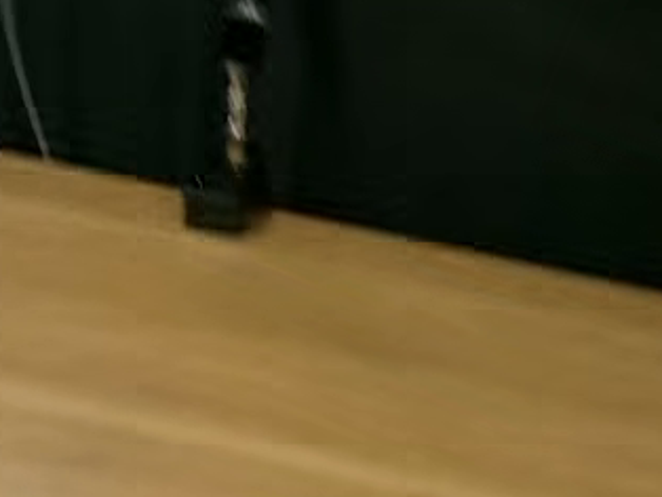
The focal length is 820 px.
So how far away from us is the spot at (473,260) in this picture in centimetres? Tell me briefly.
Roughly 61.9 centimetres.

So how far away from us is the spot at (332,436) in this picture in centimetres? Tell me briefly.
Roughly 46.5 centimetres.

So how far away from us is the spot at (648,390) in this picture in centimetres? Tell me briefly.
Roughly 51.6 centimetres.

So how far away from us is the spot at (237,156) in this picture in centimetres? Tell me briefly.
Roughly 64.0 centimetres.

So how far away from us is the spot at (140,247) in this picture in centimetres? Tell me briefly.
Roughly 60.1 centimetres.

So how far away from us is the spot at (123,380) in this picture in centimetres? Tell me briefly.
Roughly 49.3 centimetres.

